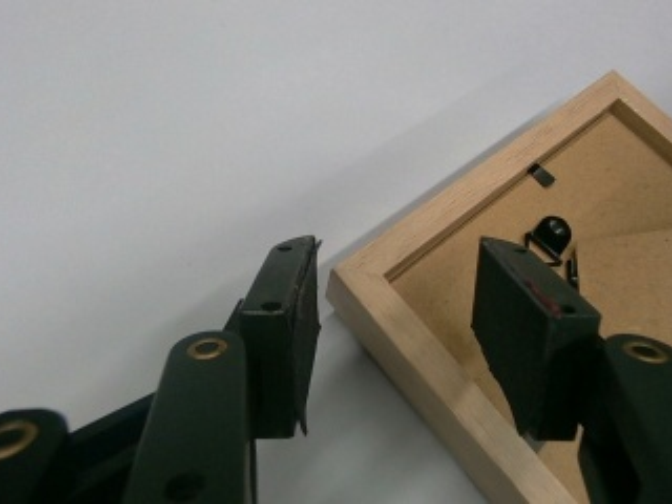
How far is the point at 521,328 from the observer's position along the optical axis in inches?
2.93

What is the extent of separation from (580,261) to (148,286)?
0.13m

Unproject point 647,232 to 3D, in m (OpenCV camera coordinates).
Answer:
(0.087, -0.006, 0.123)

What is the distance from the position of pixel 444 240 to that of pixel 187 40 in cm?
12.7

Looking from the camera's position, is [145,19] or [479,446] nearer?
[479,446]

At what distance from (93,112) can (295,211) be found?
0.08 m

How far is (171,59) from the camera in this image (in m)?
0.17

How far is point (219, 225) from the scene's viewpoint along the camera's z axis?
0.15 meters

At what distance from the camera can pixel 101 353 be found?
0.417 feet

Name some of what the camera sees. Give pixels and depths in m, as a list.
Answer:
- brown backing board (633, 179): 0.139 m

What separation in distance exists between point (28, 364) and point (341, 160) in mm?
111

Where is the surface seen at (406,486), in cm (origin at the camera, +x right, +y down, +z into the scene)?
(1.9, 6.3, 12.1)

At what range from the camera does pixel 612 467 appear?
0.06 meters

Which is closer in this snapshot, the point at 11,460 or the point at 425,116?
the point at 11,460

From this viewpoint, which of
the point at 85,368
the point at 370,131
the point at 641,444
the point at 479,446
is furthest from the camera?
the point at 370,131

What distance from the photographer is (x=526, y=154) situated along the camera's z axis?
134mm

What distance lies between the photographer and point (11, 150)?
0.489 feet

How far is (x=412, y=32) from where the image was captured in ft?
0.63
